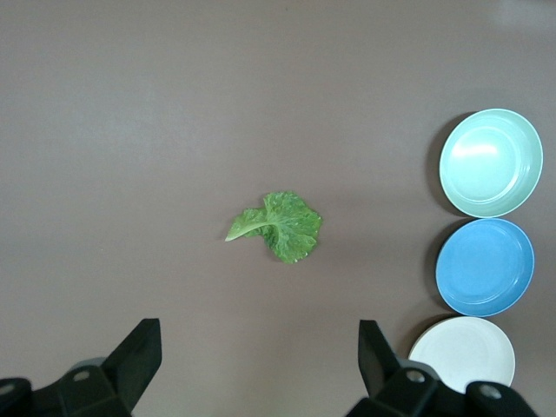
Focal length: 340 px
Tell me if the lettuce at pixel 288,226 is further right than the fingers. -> yep
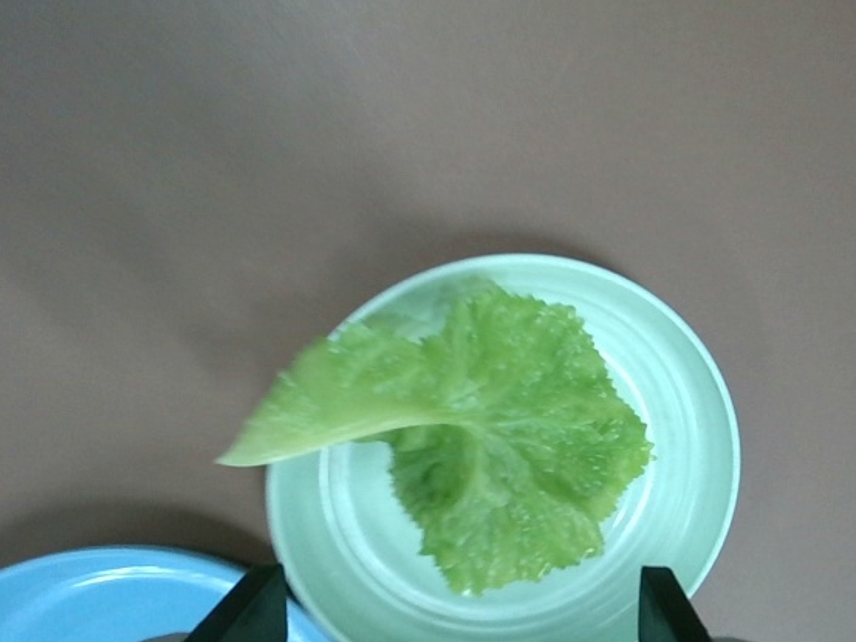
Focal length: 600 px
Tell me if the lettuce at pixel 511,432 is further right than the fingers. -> yep
